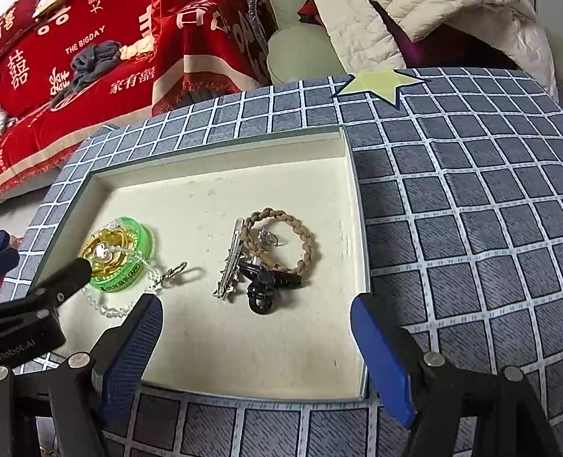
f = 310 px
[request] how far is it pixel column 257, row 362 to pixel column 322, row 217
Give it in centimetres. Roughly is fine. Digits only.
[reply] 12
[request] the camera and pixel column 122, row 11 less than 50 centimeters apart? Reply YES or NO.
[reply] NO.
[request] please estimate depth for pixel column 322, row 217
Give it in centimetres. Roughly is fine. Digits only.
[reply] 24
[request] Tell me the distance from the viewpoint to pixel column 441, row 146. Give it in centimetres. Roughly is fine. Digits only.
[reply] 25
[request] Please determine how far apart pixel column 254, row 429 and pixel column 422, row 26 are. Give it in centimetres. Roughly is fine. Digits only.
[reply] 60
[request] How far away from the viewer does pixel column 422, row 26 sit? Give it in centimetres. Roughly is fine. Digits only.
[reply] 41
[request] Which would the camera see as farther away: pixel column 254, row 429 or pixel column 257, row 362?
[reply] pixel column 257, row 362
